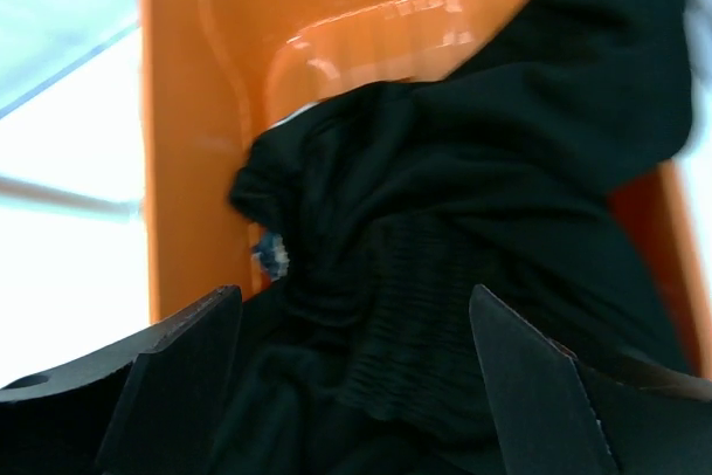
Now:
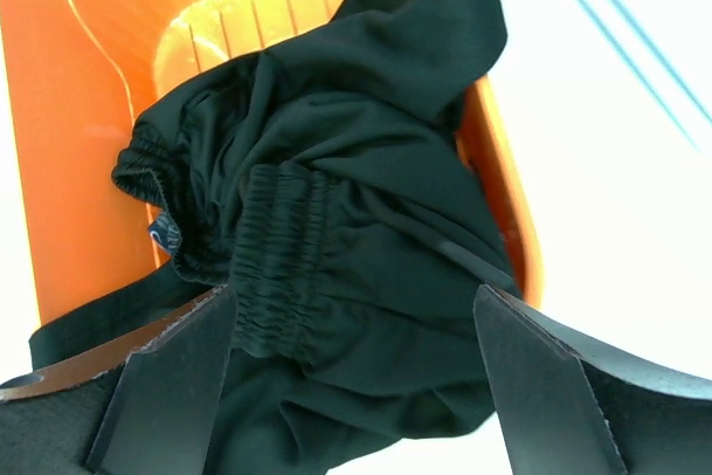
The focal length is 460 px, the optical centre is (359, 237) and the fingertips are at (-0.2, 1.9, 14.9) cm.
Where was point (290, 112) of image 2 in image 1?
[430, 160]
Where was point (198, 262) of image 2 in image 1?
[302, 293]
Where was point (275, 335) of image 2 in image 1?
[403, 402]
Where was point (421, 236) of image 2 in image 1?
[586, 326]
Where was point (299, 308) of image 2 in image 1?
[436, 380]
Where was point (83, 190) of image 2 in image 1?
[194, 199]
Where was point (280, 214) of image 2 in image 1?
[424, 277]
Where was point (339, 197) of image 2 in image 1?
[486, 263]
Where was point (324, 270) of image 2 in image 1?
[467, 344]
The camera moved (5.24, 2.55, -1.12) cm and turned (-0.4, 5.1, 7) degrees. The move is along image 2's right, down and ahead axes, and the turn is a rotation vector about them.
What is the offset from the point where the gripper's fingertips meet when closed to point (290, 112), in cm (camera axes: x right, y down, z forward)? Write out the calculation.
Same point in image 1: (430, 160)
Lens distortion: small
With the camera's turn undone = (430, 160) rotated by (0.4, -5.1, -7) degrees = (379, 152)
Shift in x = 379 - 290 = 89 px
Pixels from centre = 379 - 359 = 20 px
Depth = (focal length · move right - pixels from centre · move ahead) / shift = (460 · 5.24 - 20 · (-1.12)) / 89 = (2410.4 - (-22.4)) / 89 = 2432.8 / 89 = 27.3 cm
Right of the camera = (x - centre x) · depth / focal length = (290 - 359) · 27.3 / 460 = -4.1 cm
Down from the camera = (y - centre y) · depth / focal length = (112 - 237) · 27.3 / 460 = -7.4 cm
From the fingertips = (right, down, depth) - fingertips = (-4.1, -7.4, 27.3) - (-0.2, 1.9, 14.9) = (-3.9, -9.3, 12.4) cm
Is that point where the fingertips would close? no
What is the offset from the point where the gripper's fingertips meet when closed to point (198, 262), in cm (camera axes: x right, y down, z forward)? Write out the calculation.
Same point in image 1: (302, 293)
Lens distortion: small
With the camera's turn undone = (302, 293) rotated by (0.4, -5.1, -7) degrees = (267, 300)
Shift in x = 267 - 198 = 69 px
Pixels from centre = 267 - 359 = -92 px
Depth = (focal length · move right - pixels from centre · move ahead) / shift = (460 · 5.24 - (-92) · (-1.12)) / 69 = (2410.4 - 103.04) / 69 = 2307.36 / 69 = 33.4 cm
Right of the camera = (x - centre x) · depth / focal length = (198 - 359) · 33.4 / 460 = -11.7 cm
Down from the camera = (y - centre y) · depth / focal length = (262 - 237) · 33.4 / 460 = 1.8 cm
From the fingertips = (right, down, depth) - fingertips = (-11.7, 1.8, 33.4) - (-0.2, 1.9, 14.9) = (-11.5, -0.1, 18.5) cm
Is that point where the fingertips would close? no
